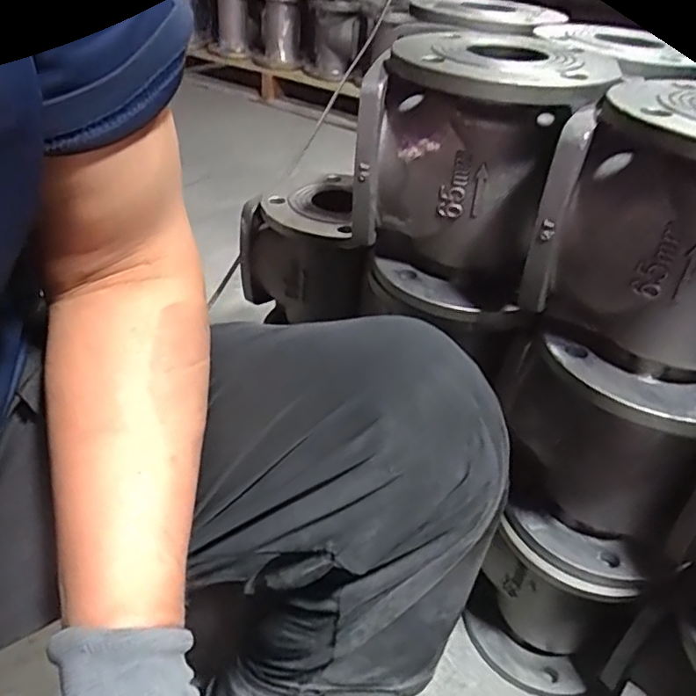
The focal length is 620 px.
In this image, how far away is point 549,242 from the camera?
1.424 feet

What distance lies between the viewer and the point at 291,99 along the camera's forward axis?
7.133ft

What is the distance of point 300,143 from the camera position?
7.033ft

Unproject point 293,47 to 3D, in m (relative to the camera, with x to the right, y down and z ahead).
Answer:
(-0.187, -1.042, 2.147)

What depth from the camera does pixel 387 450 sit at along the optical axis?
0.297m

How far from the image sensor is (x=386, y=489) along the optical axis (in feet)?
0.986

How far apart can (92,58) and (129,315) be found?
12.2cm

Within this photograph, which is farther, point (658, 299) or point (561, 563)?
point (561, 563)

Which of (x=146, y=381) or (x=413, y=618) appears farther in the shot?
(x=413, y=618)

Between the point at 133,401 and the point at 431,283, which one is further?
the point at 431,283

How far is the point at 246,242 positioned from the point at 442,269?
11.79 inches

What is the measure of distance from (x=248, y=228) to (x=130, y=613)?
548 millimetres

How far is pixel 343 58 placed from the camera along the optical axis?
202.2 centimetres

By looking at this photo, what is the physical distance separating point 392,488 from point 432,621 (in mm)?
188

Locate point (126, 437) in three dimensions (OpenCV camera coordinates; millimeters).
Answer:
(-107, 43, 298)

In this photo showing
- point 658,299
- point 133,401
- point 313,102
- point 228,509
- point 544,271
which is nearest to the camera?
point 133,401

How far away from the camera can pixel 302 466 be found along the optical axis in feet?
1.058

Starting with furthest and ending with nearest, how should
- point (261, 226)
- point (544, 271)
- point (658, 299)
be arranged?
point (261, 226) > point (544, 271) > point (658, 299)

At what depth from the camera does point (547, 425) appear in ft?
1.739

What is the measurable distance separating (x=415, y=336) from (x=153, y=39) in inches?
7.11

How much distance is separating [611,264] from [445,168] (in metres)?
0.160

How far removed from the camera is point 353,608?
0.368 m

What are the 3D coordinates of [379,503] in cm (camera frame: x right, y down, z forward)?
(1.5, 7.6, 30.3)
